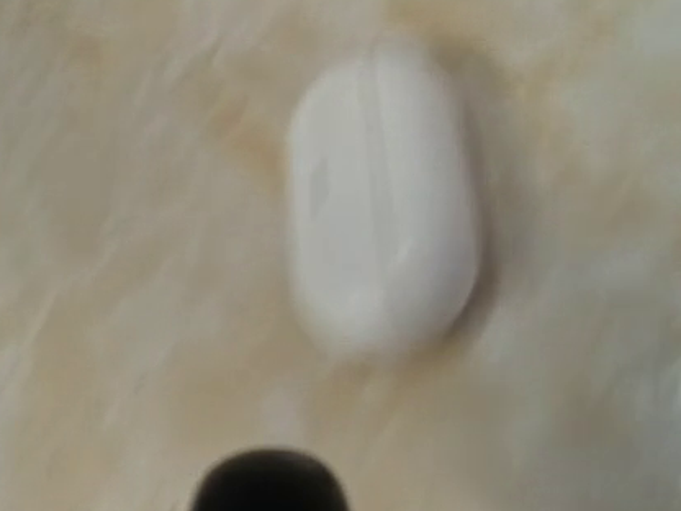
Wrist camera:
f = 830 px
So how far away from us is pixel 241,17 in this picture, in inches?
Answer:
9.3 in
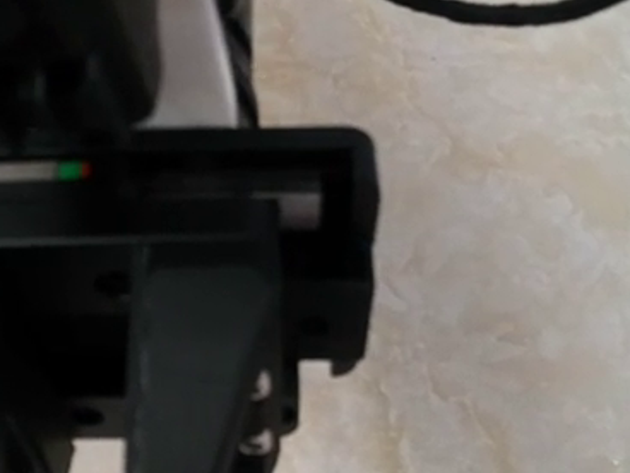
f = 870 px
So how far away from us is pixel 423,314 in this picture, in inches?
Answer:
16.8 in
